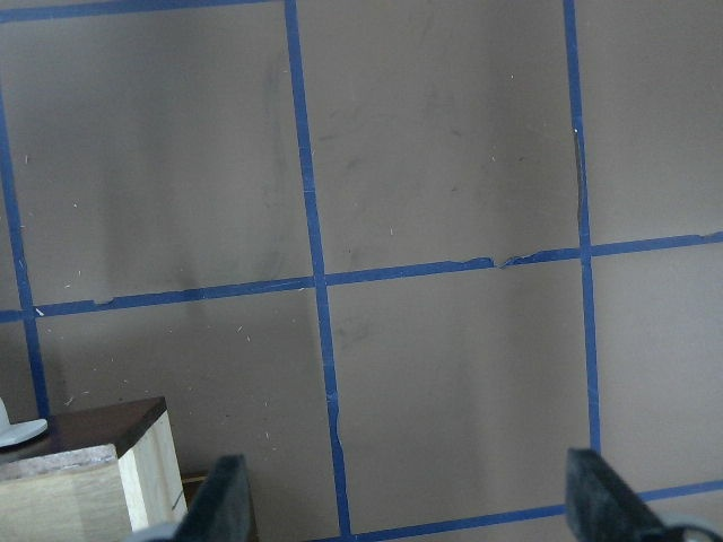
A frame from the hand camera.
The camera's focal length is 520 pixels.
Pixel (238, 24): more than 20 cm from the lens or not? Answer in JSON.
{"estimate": true}
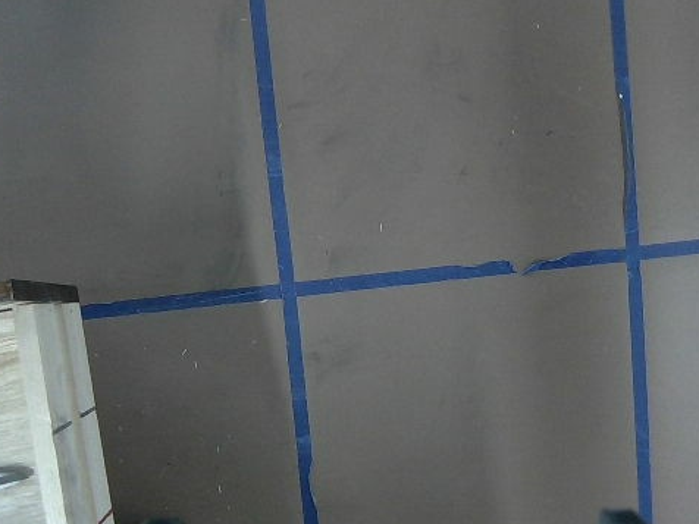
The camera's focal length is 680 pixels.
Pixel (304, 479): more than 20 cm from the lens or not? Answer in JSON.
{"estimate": true}
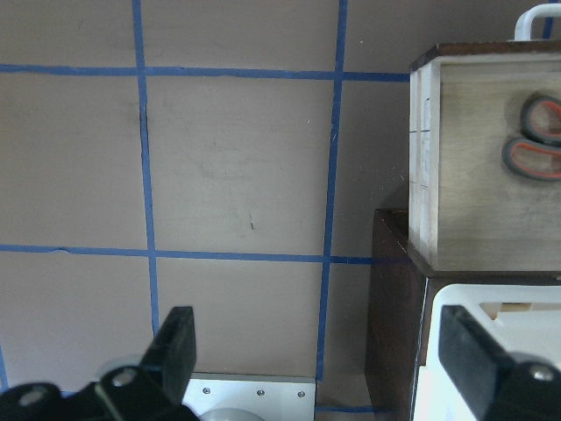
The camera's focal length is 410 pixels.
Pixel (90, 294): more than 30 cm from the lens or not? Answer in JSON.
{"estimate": true}
